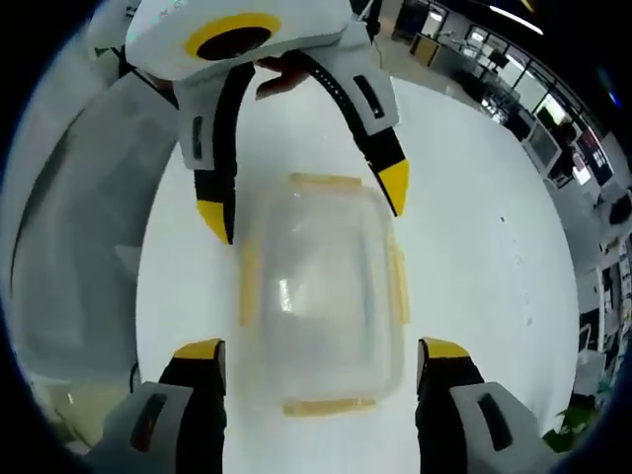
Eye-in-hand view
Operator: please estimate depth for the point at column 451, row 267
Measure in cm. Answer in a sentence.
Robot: From where the picture was taken, the point at column 451, row 267 is about 23.4 cm away.
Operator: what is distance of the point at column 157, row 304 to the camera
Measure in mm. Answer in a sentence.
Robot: The estimated depth of the point at column 157, row 304 from the camera is 174 mm.
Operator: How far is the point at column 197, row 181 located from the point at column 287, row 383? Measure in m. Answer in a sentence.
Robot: Taking depth into account, the point at column 197, row 181 and the point at column 287, row 383 are 0.189 m apart.
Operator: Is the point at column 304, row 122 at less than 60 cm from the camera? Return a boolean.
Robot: True
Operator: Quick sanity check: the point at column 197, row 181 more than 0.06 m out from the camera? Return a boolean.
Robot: True
